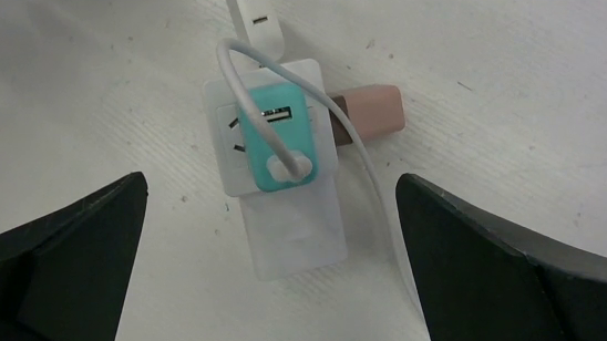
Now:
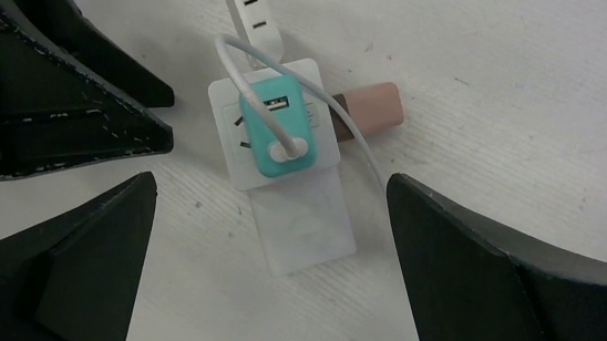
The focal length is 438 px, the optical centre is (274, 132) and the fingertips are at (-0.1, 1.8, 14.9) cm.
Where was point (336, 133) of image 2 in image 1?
[335, 138]
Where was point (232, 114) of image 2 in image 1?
[227, 115]
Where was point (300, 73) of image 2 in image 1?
[302, 76]
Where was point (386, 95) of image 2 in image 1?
[387, 99]
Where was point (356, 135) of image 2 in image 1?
[355, 140]
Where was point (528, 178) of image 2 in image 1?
[525, 190]
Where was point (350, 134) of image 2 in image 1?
[349, 139]
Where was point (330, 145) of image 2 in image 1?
[329, 152]
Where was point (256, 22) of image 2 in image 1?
[256, 17]
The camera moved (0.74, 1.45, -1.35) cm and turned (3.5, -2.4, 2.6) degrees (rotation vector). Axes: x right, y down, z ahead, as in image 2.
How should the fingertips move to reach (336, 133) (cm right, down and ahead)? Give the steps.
Match in image 1: (335, 138)
Lens distortion: small
Without the rotation = (335, 138) rotated by (-3.5, 2.4, -2.6) degrees = (355, 162)
Parallax in y = 162 - 133 = 29 px
Pixels from centre = 162 - 132 = 30 px
Depth = (focal length * move down - pixels from centre * move ahead) / parallax = (438 * 1.45 - 30 * (-1.35)) / 29 = (635.1 - (-40.5)) / 29 = 675.6 / 29 = 23.3 cm
Right of the camera = (x - centre x) * depth / focal length = (336 - 274) * 23.3 / 438 = 3.3 cm
Down from the camera = (y - centre y) * depth / focal length = (133 - 132) * 23.3 / 438 = 0.1 cm
From the fingertips = (right, down, depth) - fingertips = (3.3, 0.1, 23.3) - (-0.1, 1.8, 14.9) = (3.4, -1.7, 8.4) cm
If I closed now, would that point be between the fingertips? no
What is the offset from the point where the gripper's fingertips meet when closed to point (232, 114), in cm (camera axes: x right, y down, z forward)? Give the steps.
Match in image 1: (227, 115)
Lens distortion: small
Without the rotation = (227, 115) rotated by (-3.5, 2.4, -2.6) degrees = (245, 143)
Parallax in y = 143 - 114 = 29 px
Pixels from centre = 143 - 132 = 11 px
Depth = (focal length * move down - pixels from centre * move ahead) / parallax = (438 * 1.45 - 11 * (-1.35)) / 29 = (635.1 - (-14.85)) / 29 = 649.95 / 29 = 22.4 cm
Right of the camera = (x - centre x) * depth / focal length = (232 - 274) * 22.4 / 438 = -2.1 cm
Down from the camera = (y - centre y) * depth / focal length = (114 - 132) * 22.4 / 438 = -0.9 cm
From the fingertips = (right, down, depth) - fingertips = (-2.1, -0.9, 22.4) - (-0.1, 1.8, 14.9) = (-2.0, -2.7, 7.5) cm
If I closed now, would that point be between the fingertips? no
